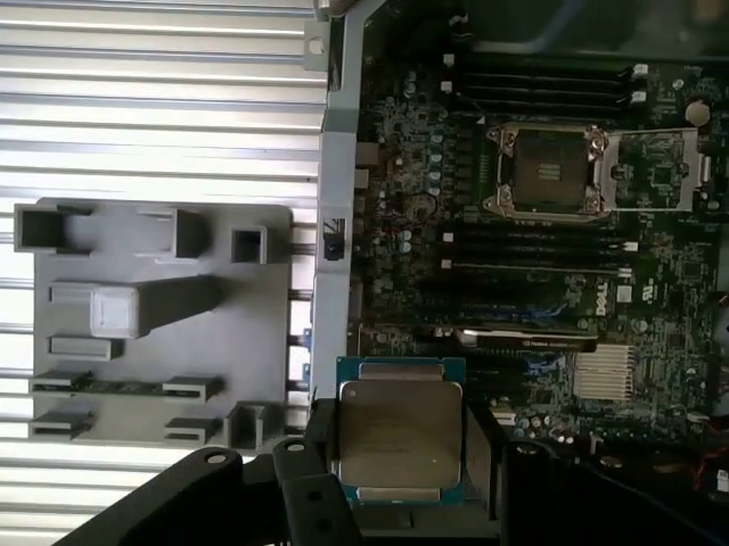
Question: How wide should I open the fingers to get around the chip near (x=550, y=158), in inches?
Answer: ~2 inches

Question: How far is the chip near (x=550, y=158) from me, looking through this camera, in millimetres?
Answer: ~355 millimetres

